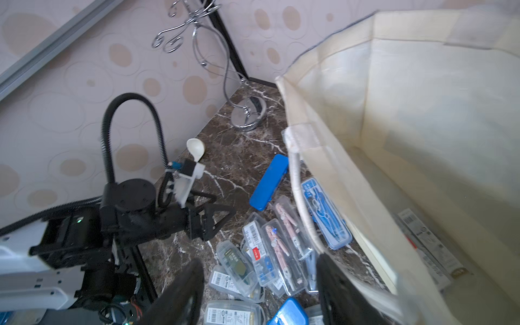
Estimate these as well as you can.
Which is closer to your fingertips, the blue case @ [277, 169] or the blue-lidded case @ [334, 230]?
the blue-lidded case
